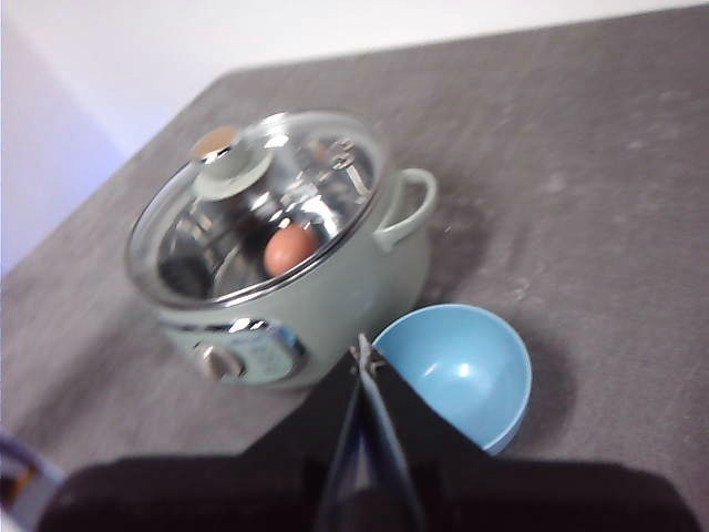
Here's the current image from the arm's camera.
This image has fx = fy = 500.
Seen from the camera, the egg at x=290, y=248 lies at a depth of 443 millimeters.
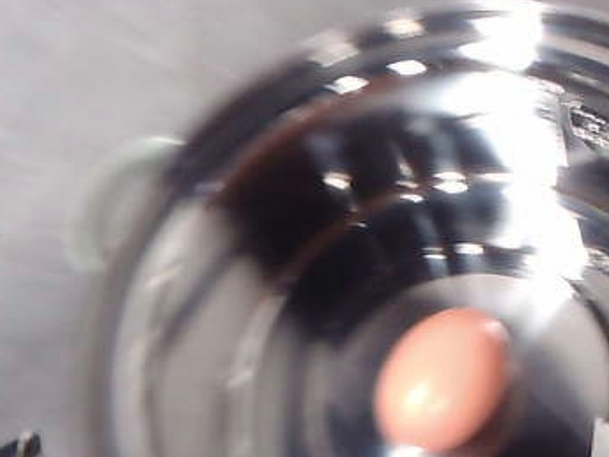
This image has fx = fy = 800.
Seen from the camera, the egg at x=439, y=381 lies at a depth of 281 millimeters.
